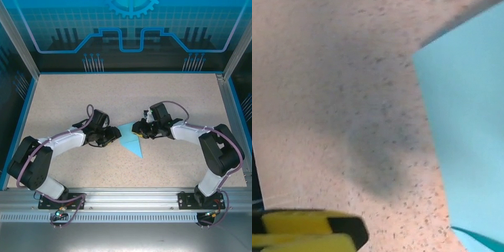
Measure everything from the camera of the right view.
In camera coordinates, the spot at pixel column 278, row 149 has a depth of 48.1 cm.
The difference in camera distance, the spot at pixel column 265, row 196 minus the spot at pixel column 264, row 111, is 10.5 cm.
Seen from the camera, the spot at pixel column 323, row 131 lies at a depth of 32.5 cm.
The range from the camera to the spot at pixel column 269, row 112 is 48.3 cm.
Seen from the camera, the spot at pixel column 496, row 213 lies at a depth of 14.9 cm.
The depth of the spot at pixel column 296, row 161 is 41.7 cm.
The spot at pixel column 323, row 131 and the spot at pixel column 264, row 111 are 21.8 cm apart.
